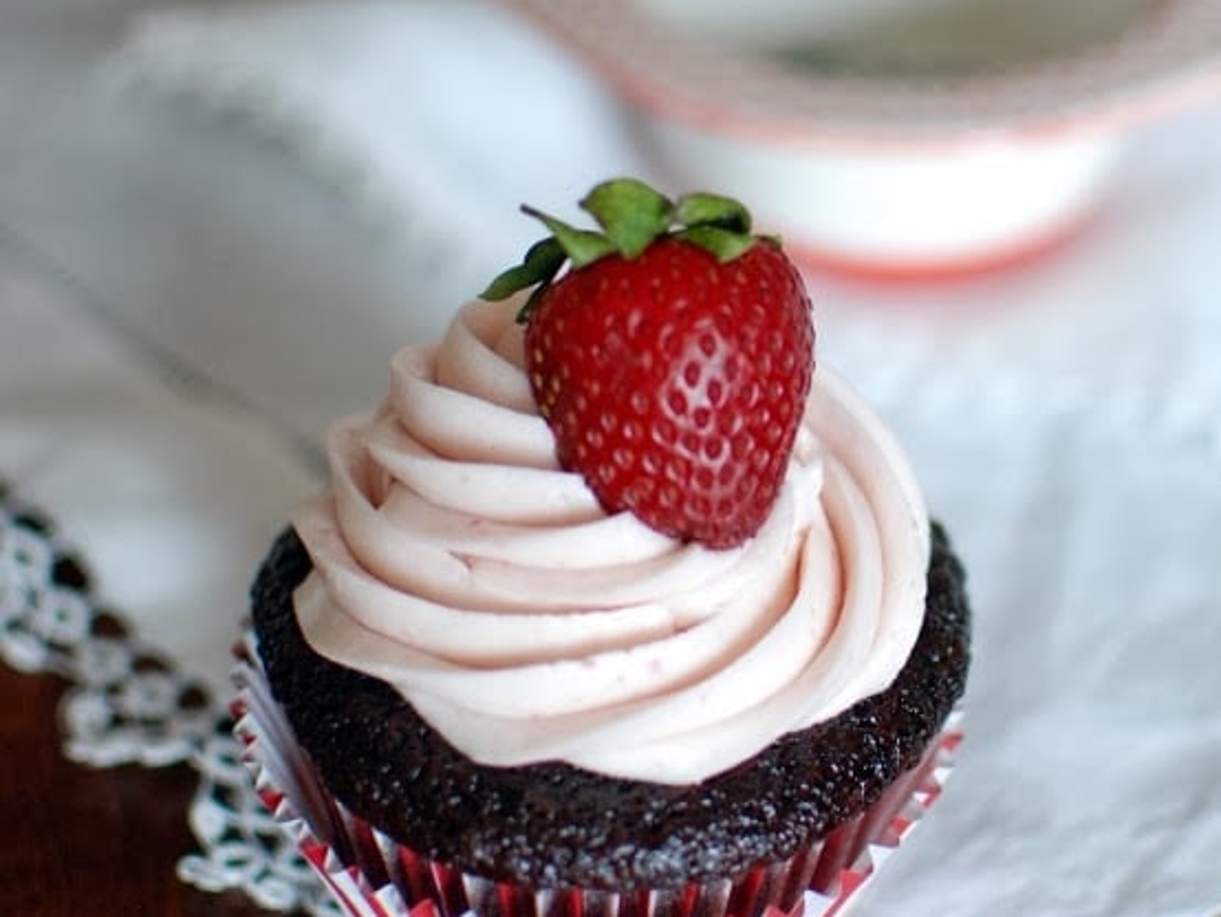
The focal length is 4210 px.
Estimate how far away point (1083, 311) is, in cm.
56.3
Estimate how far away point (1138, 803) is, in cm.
47.5
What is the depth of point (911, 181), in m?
0.547
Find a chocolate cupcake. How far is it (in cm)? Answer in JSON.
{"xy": [609, 651], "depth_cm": 41.2}
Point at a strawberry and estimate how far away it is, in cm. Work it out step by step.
Pixel: (668, 355)
Edge pixels: (604, 181), (737, 545)
Size in pixels = √((737 - 604)² + (545 - 181)²) = 388 px
True size ≈ 3.7 cm
Distance = focal length × true size / size in pixels = 4210 × 3.7 / 388 = 40.1 cm
